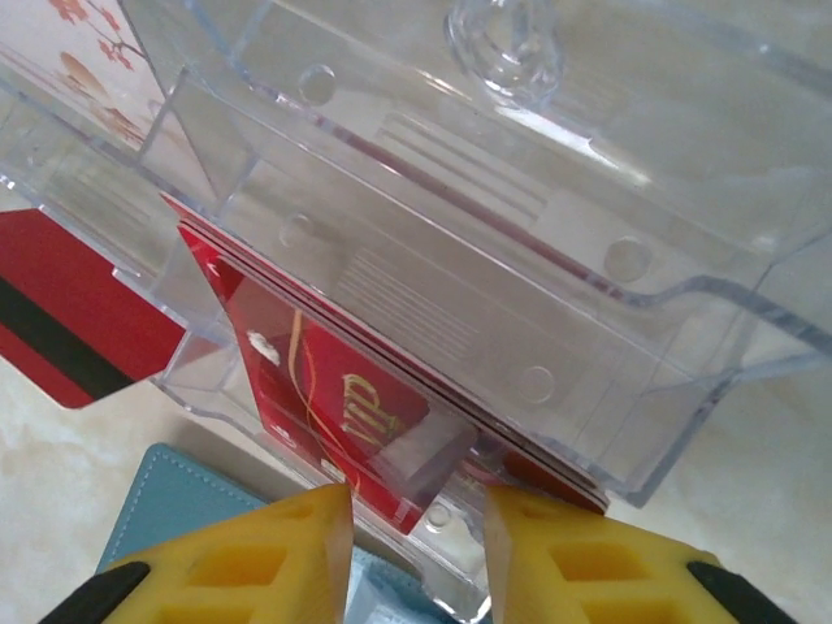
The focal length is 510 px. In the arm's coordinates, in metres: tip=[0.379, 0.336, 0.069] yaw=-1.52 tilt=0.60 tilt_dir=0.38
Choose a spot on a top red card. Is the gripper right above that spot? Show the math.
Top red card: pixel (332, 397)
Going straight down, the gripper lands at: (429, 498)
Error right in the image ≈ -0.018 m
Error up in the image ≈ 0.021 m
Image right, in the arm's axes = (cos(yaw), sin(yaw)) = (cos(-1.52), sin(-1.52)) = (0.051, -0.999)
Image up, in the arm's axes = (-sin(yaw), cos(yaw)) = (0.999, 0.051)
Move = error right × image right + error up × image up = -0.018 × (0.051, -0.999) + 0.021 × (0.999, 0.051) = (0.020, 0.019) m
New position = tip + move = (0.379, 0.336) + (0.020, 0.019) = (0.399, 0.355) m
Length of the move = √(0.020² + 0.019²) = 0.028 m
Lined up (within 0.02 m)? 0.028 ≥ 0.02, so no
